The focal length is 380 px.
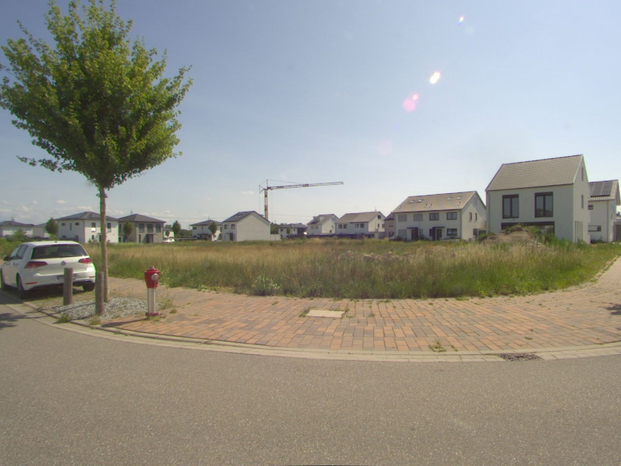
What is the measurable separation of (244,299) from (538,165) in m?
42.4

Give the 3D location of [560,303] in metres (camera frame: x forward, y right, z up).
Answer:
(8.25, 5.56, -1.50)

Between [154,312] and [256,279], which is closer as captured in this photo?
[154,312]

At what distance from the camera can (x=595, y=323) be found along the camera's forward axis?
6.56 m

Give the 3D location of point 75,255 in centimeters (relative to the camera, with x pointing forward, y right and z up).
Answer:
(1080, -650, -61)

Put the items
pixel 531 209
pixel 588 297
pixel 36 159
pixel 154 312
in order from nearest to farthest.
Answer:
pixel 154 312, pixel 36 159, pixel 588 297, pixel 531 209

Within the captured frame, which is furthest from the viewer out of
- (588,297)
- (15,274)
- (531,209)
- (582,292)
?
(531,209)

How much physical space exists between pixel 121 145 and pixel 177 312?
3.64 metres

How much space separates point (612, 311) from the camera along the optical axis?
24.4 feet

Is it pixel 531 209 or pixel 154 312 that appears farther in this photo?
pixel 531 209

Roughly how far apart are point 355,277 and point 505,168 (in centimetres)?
4068

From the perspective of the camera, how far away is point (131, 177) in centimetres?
892

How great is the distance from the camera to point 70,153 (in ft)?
25.9

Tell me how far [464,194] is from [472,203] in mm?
2357

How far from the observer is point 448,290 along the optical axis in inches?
355

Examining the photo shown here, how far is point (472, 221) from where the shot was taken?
70833 millimetres

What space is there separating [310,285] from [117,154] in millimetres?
5253

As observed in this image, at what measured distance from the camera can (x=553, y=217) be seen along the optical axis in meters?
36.5

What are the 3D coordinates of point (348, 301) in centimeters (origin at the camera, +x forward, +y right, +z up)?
(872, 89, -152)

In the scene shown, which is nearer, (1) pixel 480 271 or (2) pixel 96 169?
(2) pixel 96 169

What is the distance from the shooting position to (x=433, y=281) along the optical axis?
9575 millimetres

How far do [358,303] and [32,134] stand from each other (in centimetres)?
730

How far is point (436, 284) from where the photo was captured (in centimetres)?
962
